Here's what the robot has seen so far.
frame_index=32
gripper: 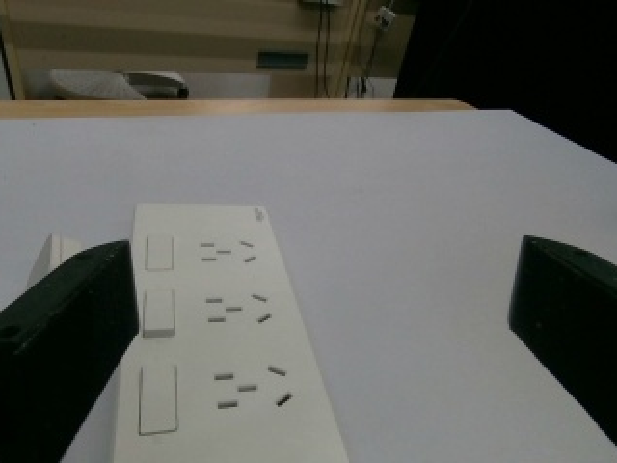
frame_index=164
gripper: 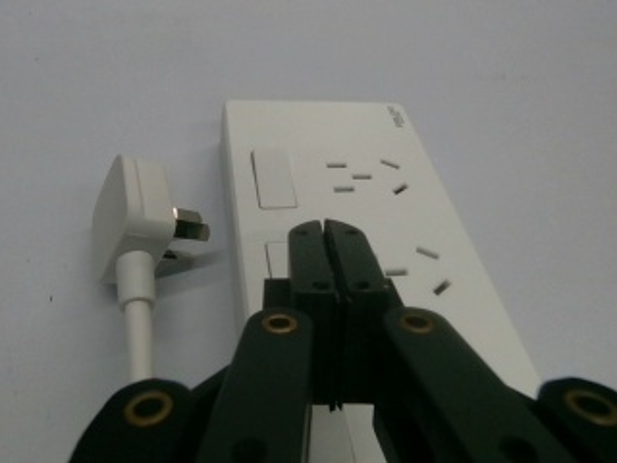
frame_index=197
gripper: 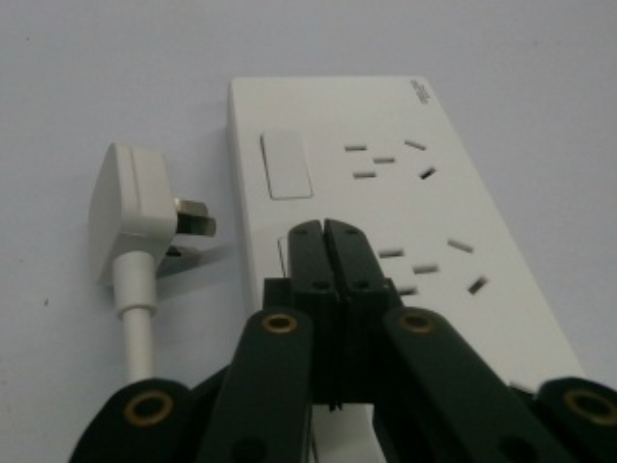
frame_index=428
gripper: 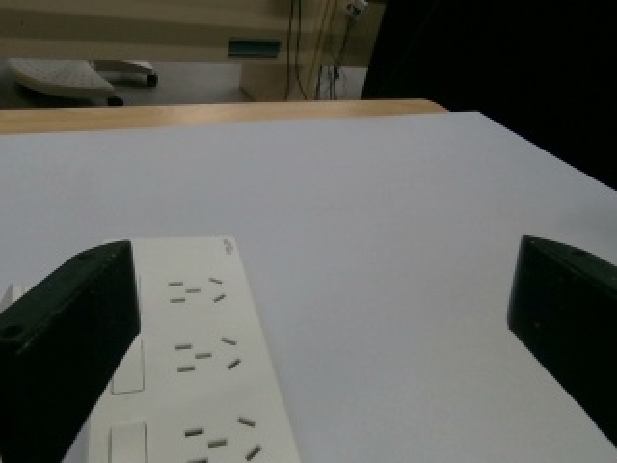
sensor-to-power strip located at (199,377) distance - 19.5 cm
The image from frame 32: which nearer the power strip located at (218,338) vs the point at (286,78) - the power strip located at (218,338)
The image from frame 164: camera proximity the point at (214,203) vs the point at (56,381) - the point at (56,381)
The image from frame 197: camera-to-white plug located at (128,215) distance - 10.9 cm
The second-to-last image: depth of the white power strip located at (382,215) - 13.7 cm
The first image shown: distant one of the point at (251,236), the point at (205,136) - the point at (205,136)
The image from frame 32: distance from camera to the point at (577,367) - 8.0 cm
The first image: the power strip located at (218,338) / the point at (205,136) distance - 27.3 cm
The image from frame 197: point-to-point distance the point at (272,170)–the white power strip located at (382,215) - 3.9 cm
